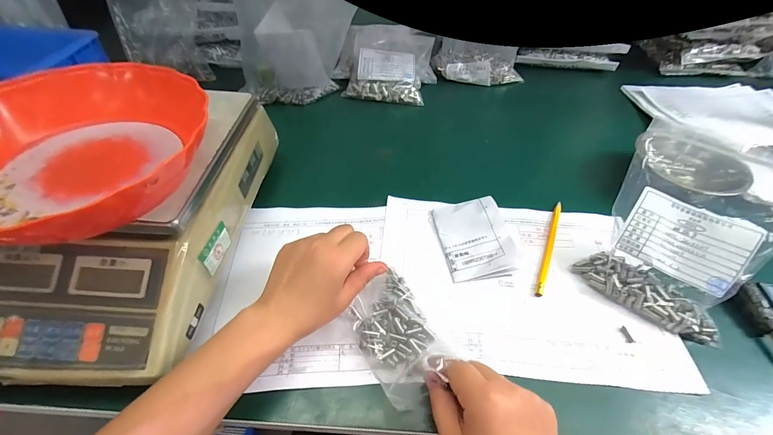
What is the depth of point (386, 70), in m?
0.615
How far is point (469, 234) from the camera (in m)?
0.386
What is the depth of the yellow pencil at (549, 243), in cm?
40.7
